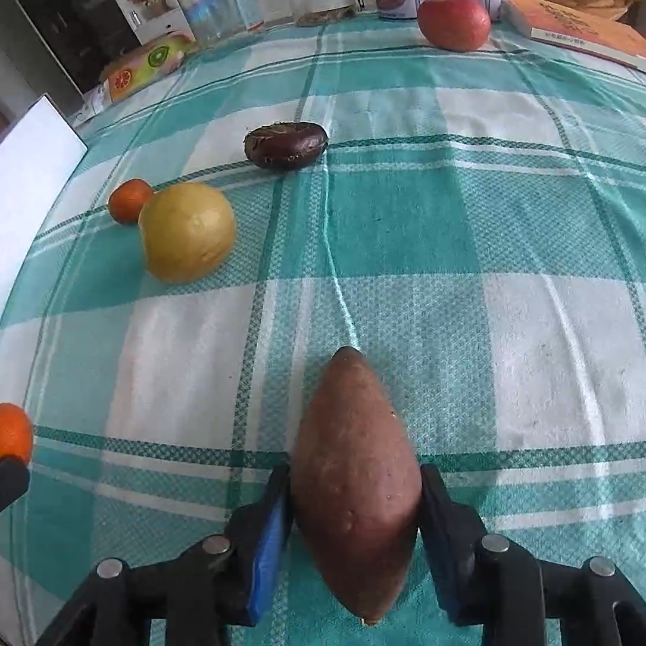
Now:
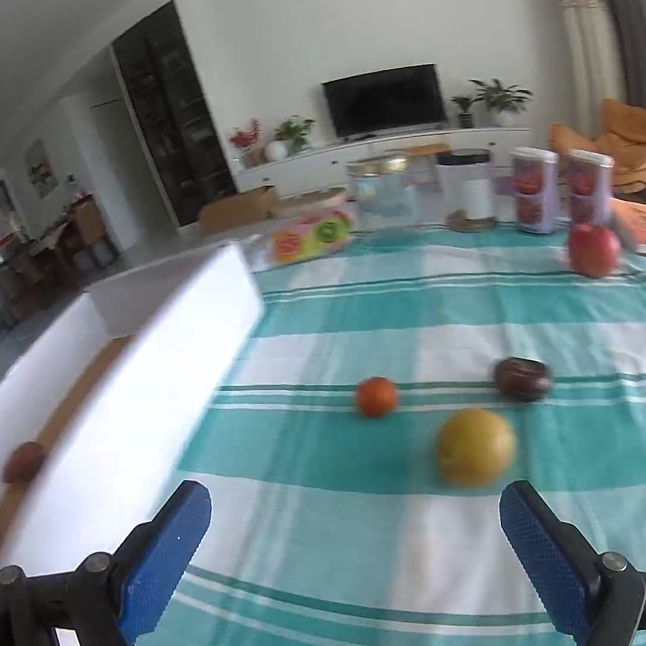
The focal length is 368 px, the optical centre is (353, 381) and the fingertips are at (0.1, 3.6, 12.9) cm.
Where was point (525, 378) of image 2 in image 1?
[276, 140]
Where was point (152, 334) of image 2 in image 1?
out of view
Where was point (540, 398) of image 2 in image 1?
[308, 164]
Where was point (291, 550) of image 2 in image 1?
[51, 383]
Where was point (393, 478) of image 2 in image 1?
[131, 285]
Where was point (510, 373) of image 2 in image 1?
[257, 137]
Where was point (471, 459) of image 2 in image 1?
[154, 244]
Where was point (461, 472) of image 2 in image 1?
[163, 264]
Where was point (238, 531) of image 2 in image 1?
[25, 374]
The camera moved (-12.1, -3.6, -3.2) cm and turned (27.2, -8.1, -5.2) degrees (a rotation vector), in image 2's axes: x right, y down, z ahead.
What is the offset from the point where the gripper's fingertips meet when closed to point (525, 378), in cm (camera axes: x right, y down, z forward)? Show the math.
In image 1: (276, 140)
Lens distortion: too large to triangulate
Estimated depth ≈ 23.3 cm
Right of the camera ≈ 11.8 cm
Down from the camera ≈ -0.2 cm
Offset = (right, down, depth) - fingertips = (11.8, -0.2, 23.3) - (0.1, 3.6, 12.9) = (11.7, -3.8, 10.4) cm
Between the fingers? no
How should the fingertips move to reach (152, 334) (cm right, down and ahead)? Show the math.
In image 1: out of view, so can't triangulate
Estimated depth ≈ 25.9 cm
Right of the camera ≈ -15.9 cm
Down from the camera ≈ -3.7 cm
Offset = (right, down, depth) - fingertips = (-15.9, -3.7, 25.9) - (0.1, 3.6, 12.9) = (-16.0, -7.3, 13.0) cm
Between the fingers? no
